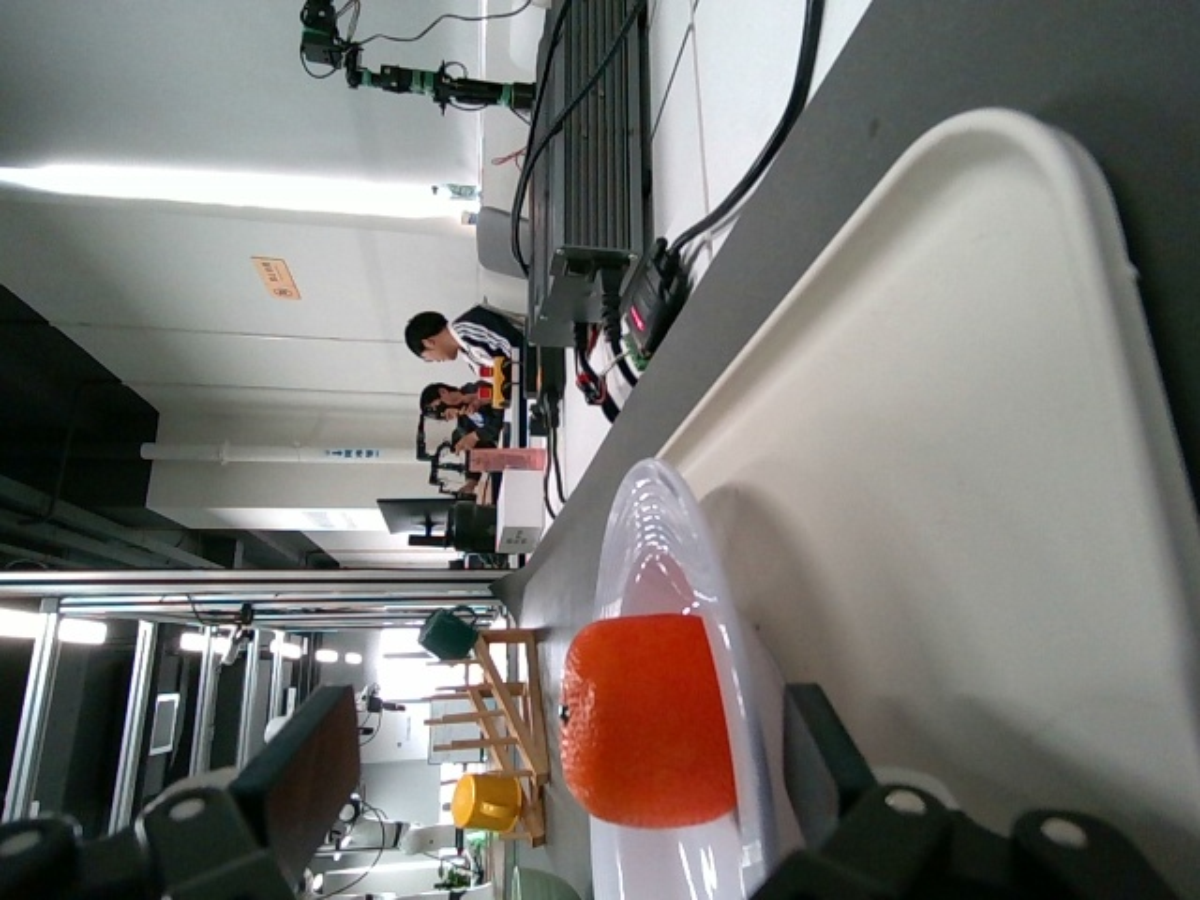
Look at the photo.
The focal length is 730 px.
Input: If someone wrongly assumed the yellow cup and the orange at (x=647, y=764) were equally far from the camera, would they overestimate or underestimate how big the orange at (x=647, y=764) is compared with the yellow cup?
Output: overestimate
Input: With fake shallow focus locked on the nearest part of the scene, which of the orange at (x=647, y=764) or the yellow cup would look crisper?
Output: the orange
